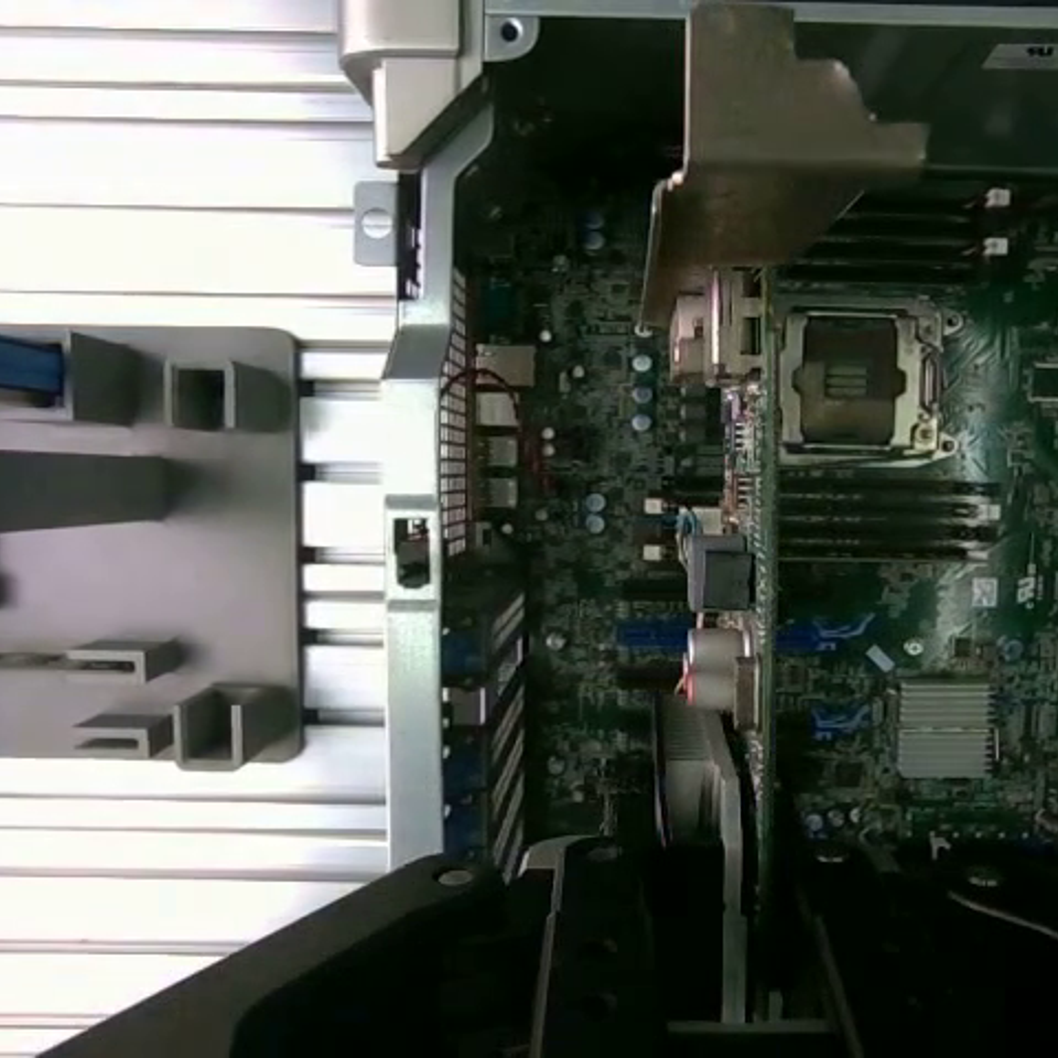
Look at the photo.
In a left-right mirrored copy of this photo, which side shows the motherboard at pixel (948, 611), left or right?
Answer: left
Placing a thin print of this photo face down on a lightbox and looking down through the paper, which side would the motherboard at pixel (948, 611) appear on: right or left?
Answer: left
